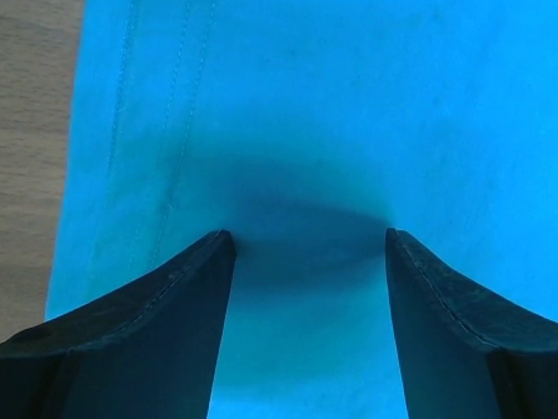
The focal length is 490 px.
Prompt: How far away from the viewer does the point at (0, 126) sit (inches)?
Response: 5.6 in

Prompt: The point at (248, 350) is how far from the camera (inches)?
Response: 6.6 in

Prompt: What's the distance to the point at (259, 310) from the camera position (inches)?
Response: 6.4 in

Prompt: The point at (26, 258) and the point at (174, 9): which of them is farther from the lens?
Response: The point at (26, 258)

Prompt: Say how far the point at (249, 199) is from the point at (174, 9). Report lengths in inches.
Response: 2.2 in

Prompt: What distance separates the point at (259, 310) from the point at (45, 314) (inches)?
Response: 2.7 in

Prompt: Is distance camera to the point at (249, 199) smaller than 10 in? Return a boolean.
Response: True

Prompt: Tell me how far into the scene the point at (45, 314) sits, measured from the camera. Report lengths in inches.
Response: 6.4 in

